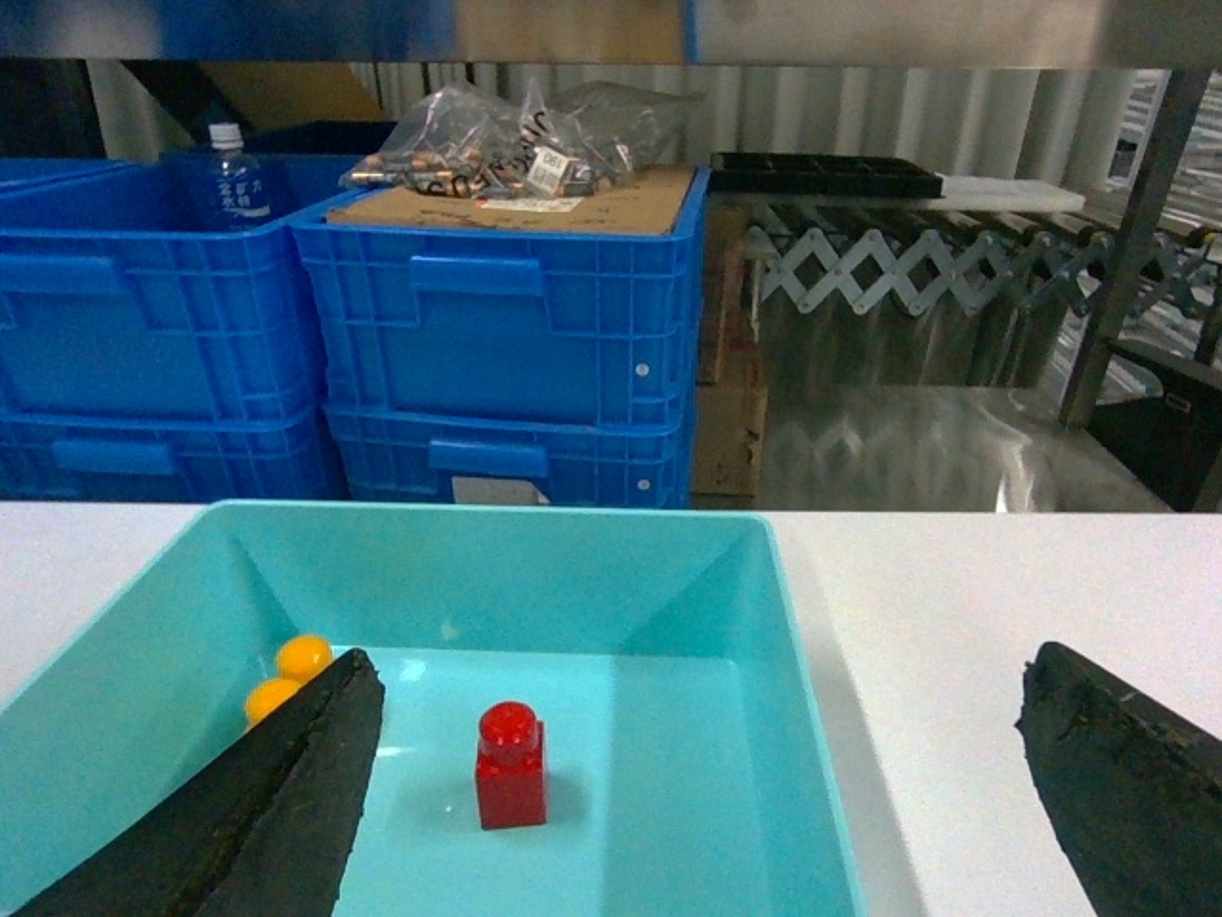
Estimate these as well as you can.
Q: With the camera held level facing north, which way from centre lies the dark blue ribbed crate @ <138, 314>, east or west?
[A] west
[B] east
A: [A] west
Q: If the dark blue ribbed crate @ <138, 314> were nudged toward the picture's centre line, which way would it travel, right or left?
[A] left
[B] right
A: [B] right
